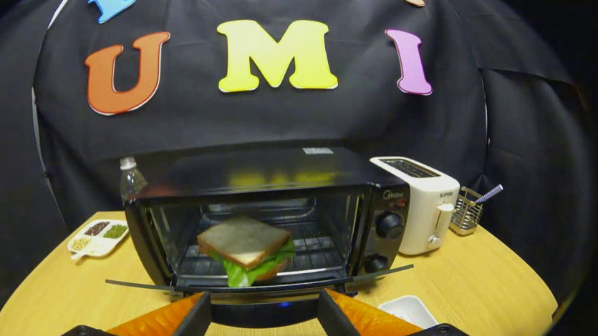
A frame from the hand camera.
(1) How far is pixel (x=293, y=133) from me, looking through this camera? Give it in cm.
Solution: 61.0 centimeters.
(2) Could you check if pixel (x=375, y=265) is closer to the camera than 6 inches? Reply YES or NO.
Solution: NO.
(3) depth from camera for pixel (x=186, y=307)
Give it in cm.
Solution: 9.8 centimeters.
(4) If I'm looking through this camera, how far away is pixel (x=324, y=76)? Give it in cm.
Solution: 61.6 centimeters.
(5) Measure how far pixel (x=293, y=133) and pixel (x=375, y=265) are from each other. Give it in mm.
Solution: 446 millimeters.
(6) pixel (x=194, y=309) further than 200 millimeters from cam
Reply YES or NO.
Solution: NO.
